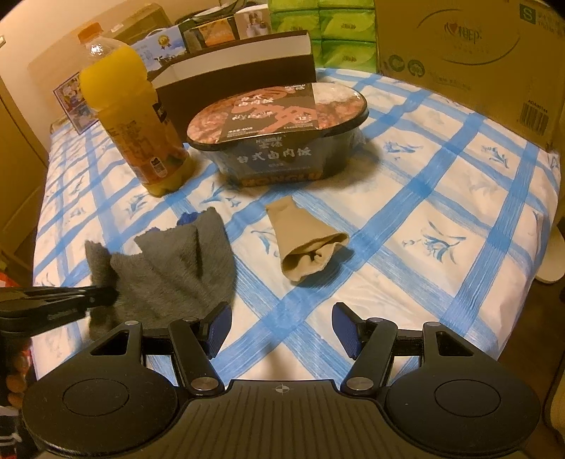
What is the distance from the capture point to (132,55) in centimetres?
21.9

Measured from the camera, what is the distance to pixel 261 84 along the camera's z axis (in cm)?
33.2

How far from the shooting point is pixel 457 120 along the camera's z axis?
34.0cm

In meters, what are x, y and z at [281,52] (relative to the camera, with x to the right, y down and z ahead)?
(-0.002, -0.426, 0.476)

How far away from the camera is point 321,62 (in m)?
0.527

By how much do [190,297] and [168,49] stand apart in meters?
0.897

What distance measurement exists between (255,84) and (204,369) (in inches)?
14.77

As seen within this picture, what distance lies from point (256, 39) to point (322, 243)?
51.4 centimetres

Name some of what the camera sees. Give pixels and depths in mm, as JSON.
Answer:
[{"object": "checked tablecloth", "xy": [441, 197], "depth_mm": 261}]

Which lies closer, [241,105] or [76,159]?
[241,105]

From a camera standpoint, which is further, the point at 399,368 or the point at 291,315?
the point at 291,315

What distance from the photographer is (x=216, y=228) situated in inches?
10.62

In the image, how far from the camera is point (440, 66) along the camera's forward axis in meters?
0.350

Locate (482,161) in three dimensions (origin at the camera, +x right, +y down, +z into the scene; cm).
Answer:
(28.3, -11.6, 28.1)

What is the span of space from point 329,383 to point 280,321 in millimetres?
161

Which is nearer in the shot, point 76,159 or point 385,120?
point 385,120

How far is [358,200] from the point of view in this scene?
28.1cm

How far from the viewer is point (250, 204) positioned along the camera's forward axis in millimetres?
303
